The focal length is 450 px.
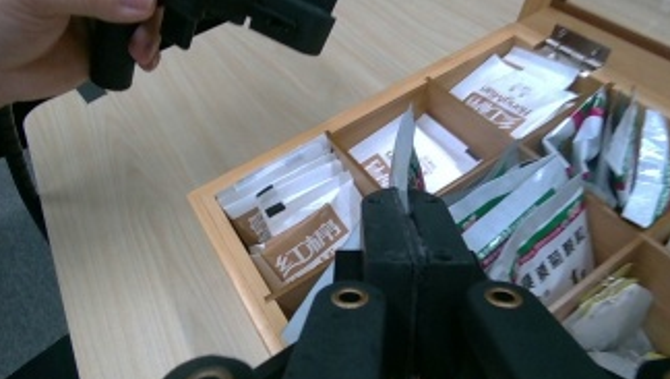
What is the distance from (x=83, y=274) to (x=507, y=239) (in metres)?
0.271

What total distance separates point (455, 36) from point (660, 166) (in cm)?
26.1

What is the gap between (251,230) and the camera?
0.237 m

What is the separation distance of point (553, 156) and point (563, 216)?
0.029 meters

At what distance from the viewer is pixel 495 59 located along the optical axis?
27.4cm

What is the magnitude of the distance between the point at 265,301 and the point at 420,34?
0.324 metres

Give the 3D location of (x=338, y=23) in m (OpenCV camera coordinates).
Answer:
(0.004, -0.168, 0.458)

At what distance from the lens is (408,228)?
0.091 meters

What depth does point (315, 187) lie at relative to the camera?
23.8 centimetres

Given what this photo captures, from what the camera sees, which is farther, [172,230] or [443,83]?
[172,230]

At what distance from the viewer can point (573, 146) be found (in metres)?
0.211

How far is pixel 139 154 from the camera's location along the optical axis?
1.237ft

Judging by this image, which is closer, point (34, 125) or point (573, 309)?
point (573, 309)

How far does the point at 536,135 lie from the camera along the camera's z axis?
22.0 cm

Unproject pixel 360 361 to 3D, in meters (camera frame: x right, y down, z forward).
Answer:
(0.003, 0.022, 0.057)

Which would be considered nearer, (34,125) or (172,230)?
(172,230)

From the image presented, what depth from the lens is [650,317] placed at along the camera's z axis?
0.622 feet

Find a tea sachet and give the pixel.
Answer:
(402, 154)
